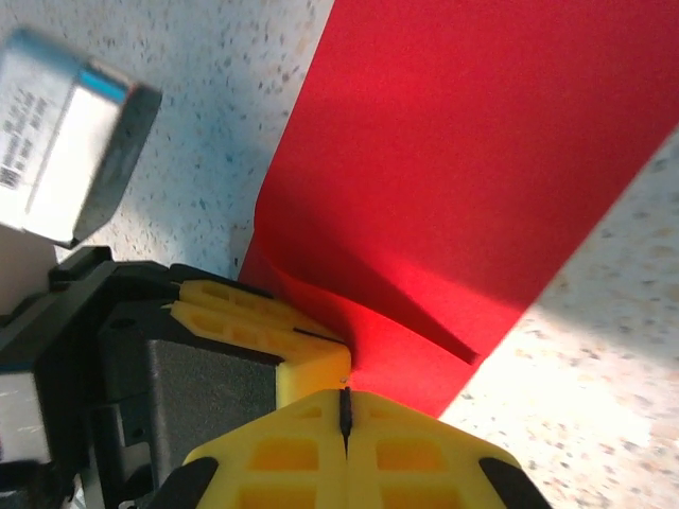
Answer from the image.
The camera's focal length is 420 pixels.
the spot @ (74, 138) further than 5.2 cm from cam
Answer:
Yep
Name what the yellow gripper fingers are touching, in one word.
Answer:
Paper
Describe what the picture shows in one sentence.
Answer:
Yellow-fingered black grippers are at the creased end of a red sheet of paper on a pale speckled surface, with a small box-like object at the upper left.
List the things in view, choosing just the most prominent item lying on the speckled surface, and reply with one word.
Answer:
Paper
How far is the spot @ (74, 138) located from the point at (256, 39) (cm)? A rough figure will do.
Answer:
8 cm
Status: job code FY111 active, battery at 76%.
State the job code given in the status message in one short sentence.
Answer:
The job code is FY111.
